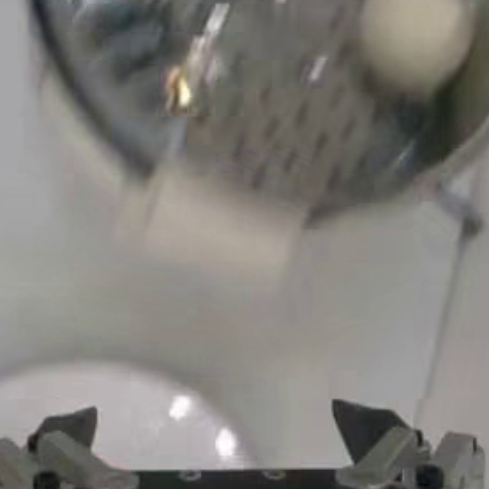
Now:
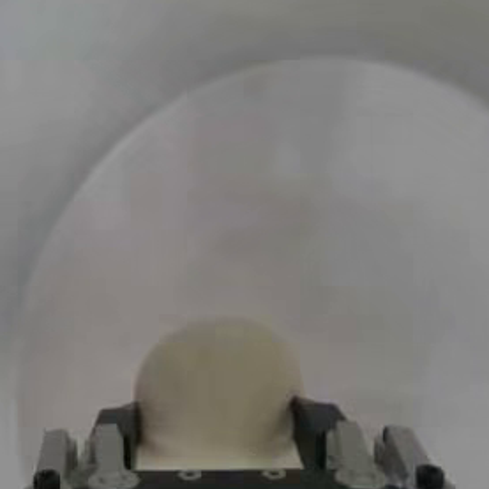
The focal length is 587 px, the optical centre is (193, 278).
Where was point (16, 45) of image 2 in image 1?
out of view
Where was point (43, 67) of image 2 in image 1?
out of view
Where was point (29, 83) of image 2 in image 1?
out of view
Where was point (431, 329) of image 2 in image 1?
out of view
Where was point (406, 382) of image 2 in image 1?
out of view
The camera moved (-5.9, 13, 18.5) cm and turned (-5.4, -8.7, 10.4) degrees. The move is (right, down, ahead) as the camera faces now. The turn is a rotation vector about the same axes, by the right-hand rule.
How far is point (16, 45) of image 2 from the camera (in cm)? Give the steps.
In image 1: out of view, so can't triangulate
Estimated depth ≈ 27.8 cm
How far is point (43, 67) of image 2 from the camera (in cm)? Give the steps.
In image 1: out of view, so can't triangulate
Estimated depth ≈ 28.1 cm
